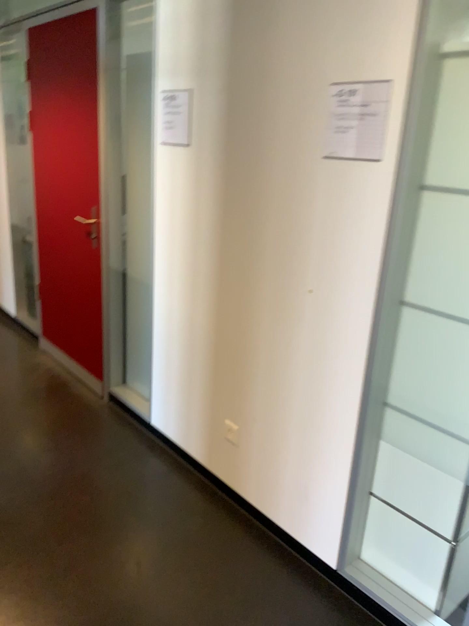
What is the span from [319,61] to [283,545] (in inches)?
69.0

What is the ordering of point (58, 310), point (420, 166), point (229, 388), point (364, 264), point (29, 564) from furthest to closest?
point (58, 310) > point (229, 388) > point (29, 564) > point (364, 264) > point (420, 166)

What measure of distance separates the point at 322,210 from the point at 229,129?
0.55 m

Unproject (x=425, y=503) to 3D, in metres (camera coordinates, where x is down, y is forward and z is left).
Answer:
(0.63, 1.68, -0.61)

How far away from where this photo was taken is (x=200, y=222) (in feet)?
7.26

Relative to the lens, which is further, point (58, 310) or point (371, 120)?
point (58, 310)

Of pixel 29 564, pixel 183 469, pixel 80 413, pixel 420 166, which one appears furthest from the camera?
pixel 80 413

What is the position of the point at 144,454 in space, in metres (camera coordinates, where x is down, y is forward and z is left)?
(0.73, 2.58, 0.44)

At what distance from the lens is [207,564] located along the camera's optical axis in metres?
1.94

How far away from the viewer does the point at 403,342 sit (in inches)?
65.2

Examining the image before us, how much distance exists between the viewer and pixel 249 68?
186cm

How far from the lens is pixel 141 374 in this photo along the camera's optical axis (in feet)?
9.96

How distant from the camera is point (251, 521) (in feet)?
7.16

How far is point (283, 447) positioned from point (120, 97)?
189 cm

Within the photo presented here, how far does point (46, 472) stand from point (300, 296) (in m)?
1.46

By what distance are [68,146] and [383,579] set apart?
274 centimetres

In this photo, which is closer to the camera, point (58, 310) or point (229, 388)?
point (229, 388)

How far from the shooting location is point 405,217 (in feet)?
4.86

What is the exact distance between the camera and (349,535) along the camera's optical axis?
1859 mm

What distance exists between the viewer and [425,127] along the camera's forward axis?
4.63 ft

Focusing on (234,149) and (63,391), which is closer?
(234,149)

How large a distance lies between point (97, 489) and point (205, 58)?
1851 millimetres

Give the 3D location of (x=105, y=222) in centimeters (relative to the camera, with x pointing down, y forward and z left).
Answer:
(-45, 284, 70)
